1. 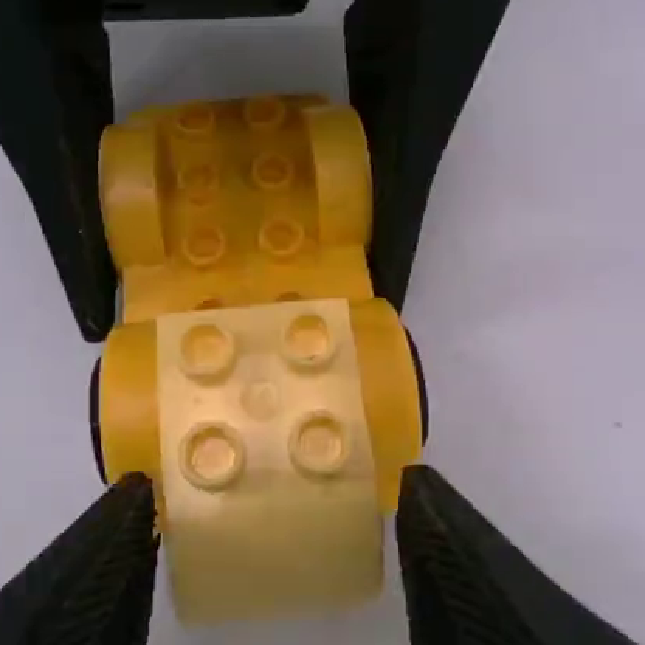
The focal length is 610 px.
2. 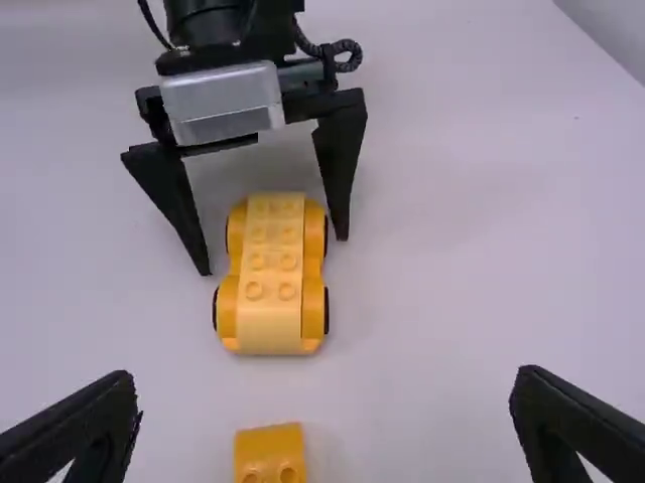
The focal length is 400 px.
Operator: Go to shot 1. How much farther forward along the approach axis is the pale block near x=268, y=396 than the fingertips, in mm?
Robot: 11 millimetres.
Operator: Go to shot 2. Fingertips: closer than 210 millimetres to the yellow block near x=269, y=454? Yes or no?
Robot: Yes.
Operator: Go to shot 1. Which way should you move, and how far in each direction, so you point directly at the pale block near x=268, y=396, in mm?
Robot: 2 millimetres to the left, 13 millimetres up.
